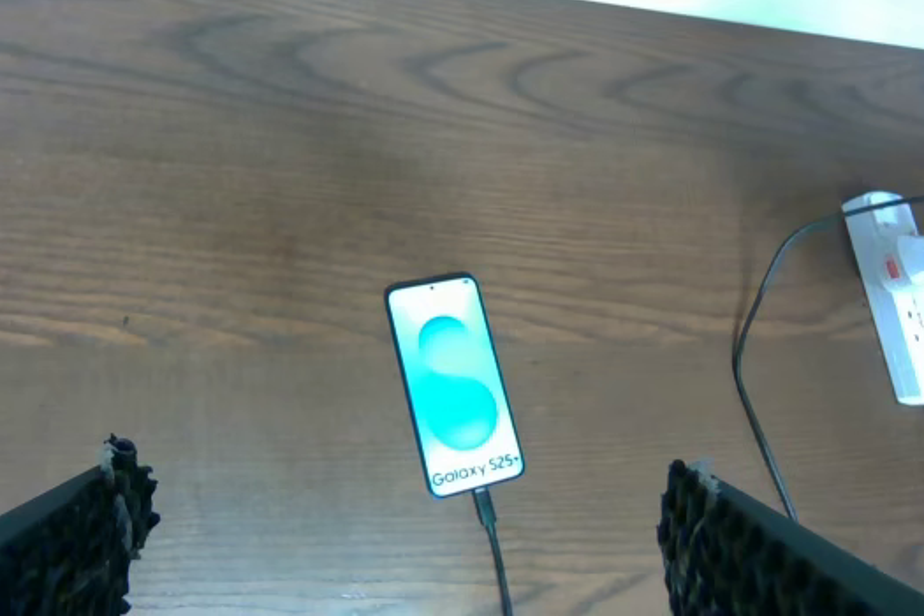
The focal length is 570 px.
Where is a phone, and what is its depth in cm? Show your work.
Location: (465, 430)
Edge pixels: (425, 278), (479, 486)
Size in pixels = √((479 - 425)² + (486 - 278)²) = 215 px
Actual size ≈ 16.0 cm
Distance = focal length · actual size / size in pixels = 570 · 16.0 / 215 = 42.4 cm
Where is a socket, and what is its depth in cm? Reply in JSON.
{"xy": [910, 324], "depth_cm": 52.2}
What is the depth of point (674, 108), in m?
0.562
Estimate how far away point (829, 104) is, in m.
0.613
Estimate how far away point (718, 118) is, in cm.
57.1
